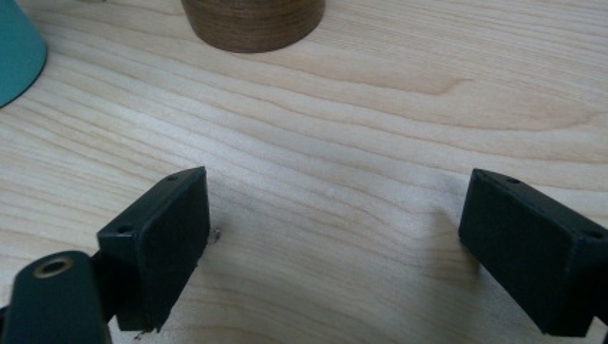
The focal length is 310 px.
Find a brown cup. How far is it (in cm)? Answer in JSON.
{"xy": [251, 22], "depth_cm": 12.5}
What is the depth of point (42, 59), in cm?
13.4
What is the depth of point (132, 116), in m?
0.124
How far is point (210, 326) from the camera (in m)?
0.089
